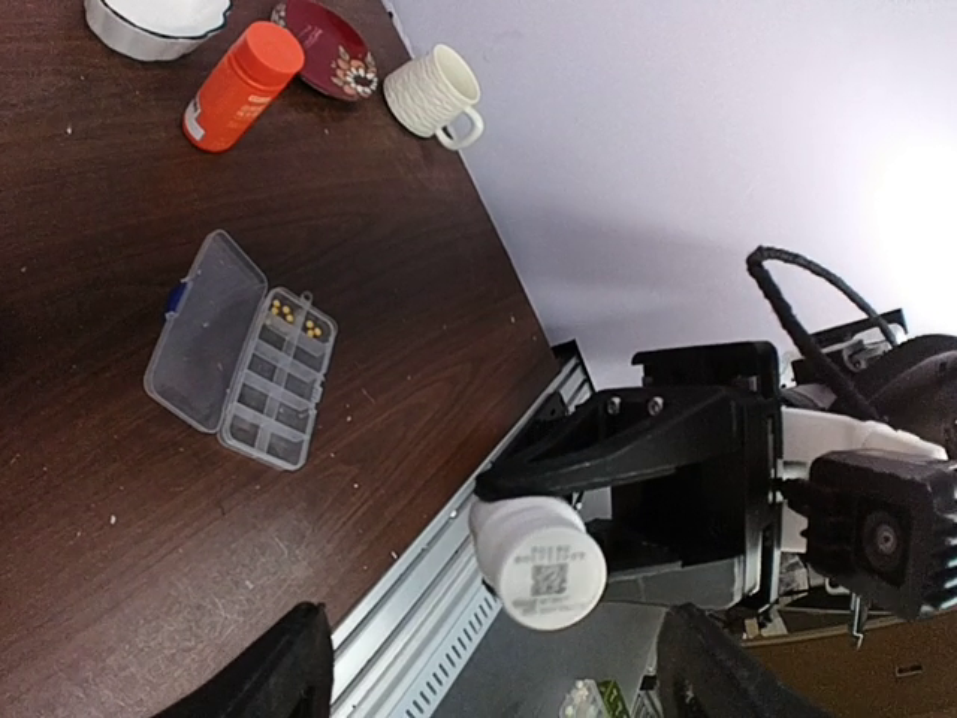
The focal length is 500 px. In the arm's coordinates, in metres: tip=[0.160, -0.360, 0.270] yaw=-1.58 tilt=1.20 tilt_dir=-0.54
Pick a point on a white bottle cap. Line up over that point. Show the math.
White bottle cap: at (536, 554)
Going straight down, the gripper lands at: (148, 592)
Gap right in the image ≈ 0.008 m
Gap up in the image ≈ 0.017 m
Image right, in the arm's axes = (cos(yaw), sin(yaw)) = (cos(-1.58), sin(-1.58)) = (-0.009, -1.000)
Image up, in the arm's axes = (-sin(yaw), cos(yaw)) = (1.000, -0.009)
Move = gap right × image right + gap up × image up = 0.008 × (-0.009, -1.000) + 0.017 × (1.000, -0.009) = (0.017, -0.008) m
Target = tip + move = (0.160, -0.360) + (0.017, -0.008) = (0.177, -0.368) m
Length of the move = √(0.017² + (-0.008)²) = 0.019 m
Lined up before moving (within 0.02 m)? 0.019 < 0.02, so yes
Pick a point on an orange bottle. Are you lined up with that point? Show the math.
Orange bottle: at (266, 56)
Going straight down, the gripper lands at: (148, 592)
Gap right in the image ≈ -0.077 m, after correcting for the viewing angle (in raw pixels, the point is right of the landing spot)
Gap up in the image ≈ 0.324 m
Image right, in the arm's axes = (cos(yaw), sin(yaw)) = (cos(-1.58), sin(-1.58)) = (-0.009, -1.000)
Image up, in the arm's axes = (-sin(yaw), cos(yaw)) = (1.000, -0.009)
Move = gap right × image right + gap up × image up = -0.077 × (-0.009, -1.000) + 0.324 × (1.000, -0.009) = (0.325, 0.074) m
Target = tip + move = (0.160, -0.360) + (0.325, 0.074) = (0.485, -0.286) m
Length of the move = √(0.325² + 0.074²) = 0.333 m
Lined up (within 0.02 m)? 0.333 ≥ 0.02, so no
